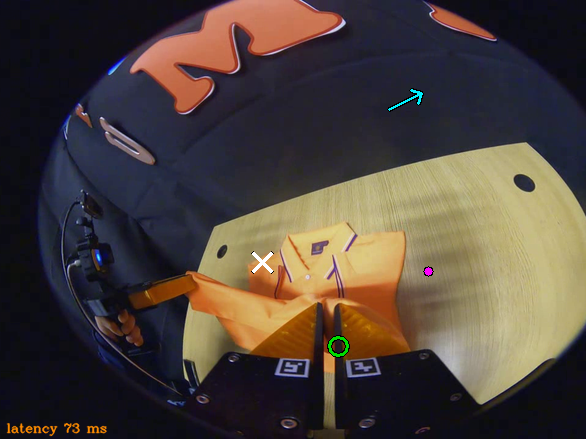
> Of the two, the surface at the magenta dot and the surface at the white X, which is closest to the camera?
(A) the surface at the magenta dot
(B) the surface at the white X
A
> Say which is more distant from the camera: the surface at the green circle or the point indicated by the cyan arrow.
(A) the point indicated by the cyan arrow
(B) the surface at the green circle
A
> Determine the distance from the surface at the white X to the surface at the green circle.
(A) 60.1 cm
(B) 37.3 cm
B
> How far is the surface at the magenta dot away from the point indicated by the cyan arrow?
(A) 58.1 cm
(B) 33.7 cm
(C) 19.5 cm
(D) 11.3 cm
B
